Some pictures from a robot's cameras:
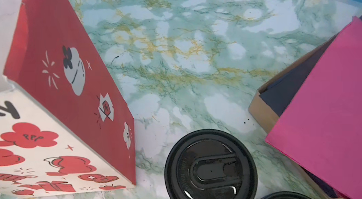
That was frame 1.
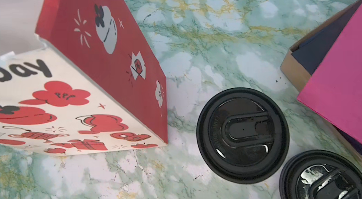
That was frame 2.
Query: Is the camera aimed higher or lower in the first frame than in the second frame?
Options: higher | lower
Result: higher
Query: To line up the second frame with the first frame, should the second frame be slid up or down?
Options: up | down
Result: down
